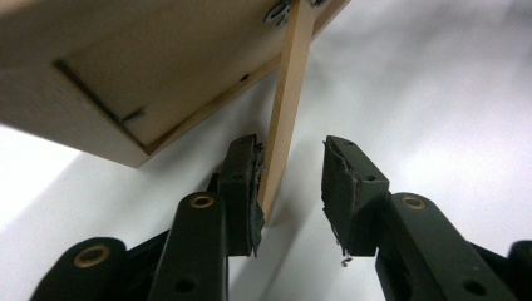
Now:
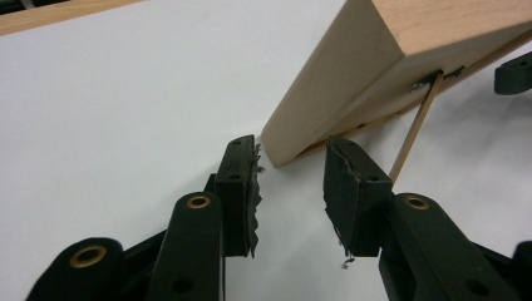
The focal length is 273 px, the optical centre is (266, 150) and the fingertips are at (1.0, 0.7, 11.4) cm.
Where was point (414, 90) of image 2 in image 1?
[283, 22]
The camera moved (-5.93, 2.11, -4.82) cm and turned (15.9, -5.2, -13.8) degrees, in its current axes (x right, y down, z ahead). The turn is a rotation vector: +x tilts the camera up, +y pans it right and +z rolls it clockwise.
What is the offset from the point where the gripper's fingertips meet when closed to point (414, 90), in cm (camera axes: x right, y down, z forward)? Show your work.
Same point in image 1: (283, 22)
Lens distortion: small
Corrected for the turn = (283, 22) rotated by (-15.9, 5.2, 13.8) degrees = (325, 114)
Disparity in x = 325 − 414 = -89 px
Pixels from centre = 325 − 266 = 59 px
Depth = (focal length × move right − pixels from centre × move ahead) ÷ disparity = (273 × (-5.93) − 59 × (-4.82)) ÷ (-89) = (-1618.89 − (-284.38)) ÷ (-89) = -1334.51 ÷ (-89) = 15.0 cm
Right of the camera = (x − centre x) × depth ÷ focal length = (414 − 266) × 15.0 ÷ 273 = 8.1 cm
Down from the camera = (y − centre y) × depth ÷ focal length = (90 − 150) × 15.0 ÷ 273 = -3.3 cm
From the fingertips = (right, down, depth) − fingertips = (8.1, -3.3, 15.0) − (1.0, 0.7, 11.4) = (7.1, -4.0, 3.6) cm
If I closed now, would that point be between the fingertips? no
